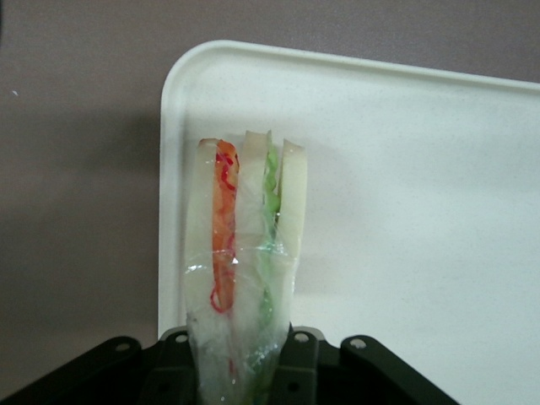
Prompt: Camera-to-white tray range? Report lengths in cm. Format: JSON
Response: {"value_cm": 21.4}

